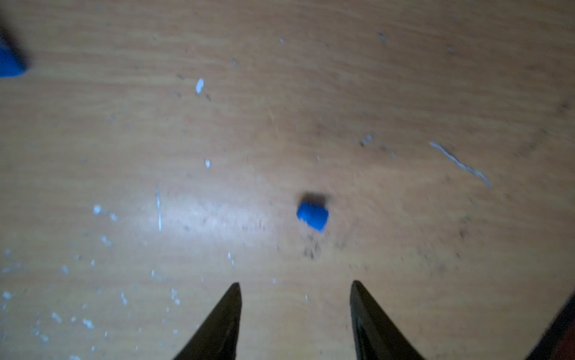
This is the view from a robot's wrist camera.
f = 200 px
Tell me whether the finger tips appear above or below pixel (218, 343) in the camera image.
In the camera image, the finger tips are above pixel (218, 343).
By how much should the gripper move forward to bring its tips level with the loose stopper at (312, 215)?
About 5.2 cm along the axis.
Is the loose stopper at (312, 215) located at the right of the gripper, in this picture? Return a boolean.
true
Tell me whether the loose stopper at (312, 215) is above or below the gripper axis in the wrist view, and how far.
About 0.4 cm up.
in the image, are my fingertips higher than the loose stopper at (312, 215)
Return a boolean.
False.
